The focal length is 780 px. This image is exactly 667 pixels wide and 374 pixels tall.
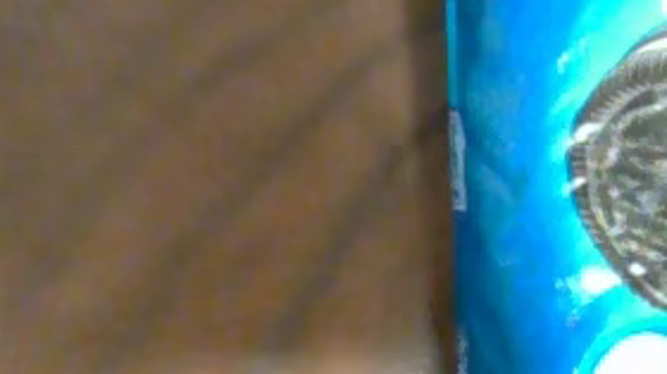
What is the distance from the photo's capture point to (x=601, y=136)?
0.368 feet

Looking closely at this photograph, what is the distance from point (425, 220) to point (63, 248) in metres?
0.060

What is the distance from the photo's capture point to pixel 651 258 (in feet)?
0.369

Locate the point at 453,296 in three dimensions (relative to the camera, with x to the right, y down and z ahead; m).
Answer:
(0.020, 0.018, 0.130)

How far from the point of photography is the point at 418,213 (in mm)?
130

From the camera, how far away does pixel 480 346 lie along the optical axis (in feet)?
0.399

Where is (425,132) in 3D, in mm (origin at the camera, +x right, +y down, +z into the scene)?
(15, -9, 131)

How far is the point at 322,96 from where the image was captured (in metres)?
0.129

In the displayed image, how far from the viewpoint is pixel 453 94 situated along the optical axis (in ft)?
0.409

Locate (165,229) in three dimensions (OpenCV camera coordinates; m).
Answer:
(-0.027, 0.007, 0.126)

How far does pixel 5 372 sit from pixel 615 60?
10.5cm

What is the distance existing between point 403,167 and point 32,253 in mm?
62

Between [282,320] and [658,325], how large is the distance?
0.189 ft

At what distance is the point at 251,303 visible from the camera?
127 millimetres

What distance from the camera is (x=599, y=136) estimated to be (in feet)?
0.368

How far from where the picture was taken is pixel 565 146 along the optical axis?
11.3 cm

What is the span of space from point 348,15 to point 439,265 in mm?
45

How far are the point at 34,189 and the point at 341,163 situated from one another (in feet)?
0.164
